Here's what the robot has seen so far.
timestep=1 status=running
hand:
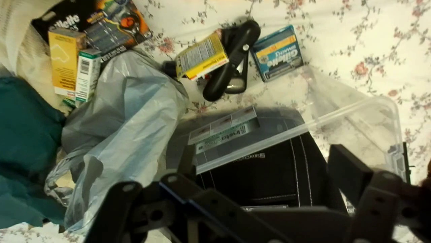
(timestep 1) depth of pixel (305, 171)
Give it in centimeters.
Approx. 52.3cm.
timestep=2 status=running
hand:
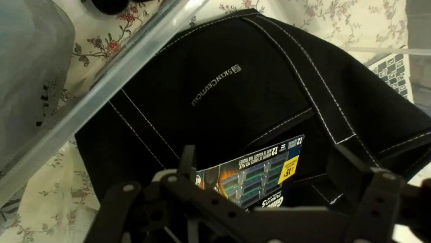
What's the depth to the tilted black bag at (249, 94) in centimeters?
Approx. 30.0cm.
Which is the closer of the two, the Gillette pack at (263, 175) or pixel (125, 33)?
The Gillette pack at (263, 175).
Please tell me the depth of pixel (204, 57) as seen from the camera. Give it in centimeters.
Approx. 32.8cm.
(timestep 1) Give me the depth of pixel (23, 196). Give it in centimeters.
Approx. 43.6cm.
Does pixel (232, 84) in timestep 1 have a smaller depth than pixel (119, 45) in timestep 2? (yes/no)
No.
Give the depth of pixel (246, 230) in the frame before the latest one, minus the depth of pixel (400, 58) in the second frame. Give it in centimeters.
-51.4cm.
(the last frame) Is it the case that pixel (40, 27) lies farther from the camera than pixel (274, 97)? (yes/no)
No.
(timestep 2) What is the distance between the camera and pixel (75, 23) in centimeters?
Approx. 33.4cm.
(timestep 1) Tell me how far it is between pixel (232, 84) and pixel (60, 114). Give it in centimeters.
Approx. 39.9cm.
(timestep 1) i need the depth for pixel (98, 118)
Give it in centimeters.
Approx. 53.5cm.
